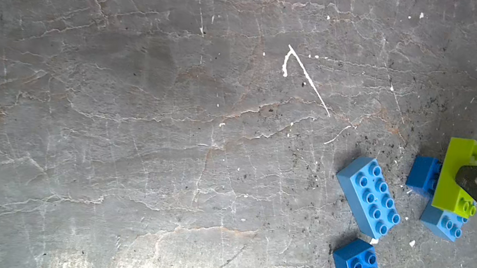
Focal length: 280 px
Prompt: If the blue square studded brick seen at (x=441, y=222) slid sideways at a constant speed, which way, right or left, would get it out of the photo later?
Response: left

Prompt: Which side of the lime-green long lego brick seen at (x=467, y=153), left or right as the camera sees it, would you poke so that it slides farther from the small blue brick seen at (x=365, y=188)?
Response: left

Prompt: Looking through the camera, which side of the lime-green long lego brick seen at (x=467, y=153) does the small blue brick seen at (x=365, y=188) sit on, left or right?
Response: left

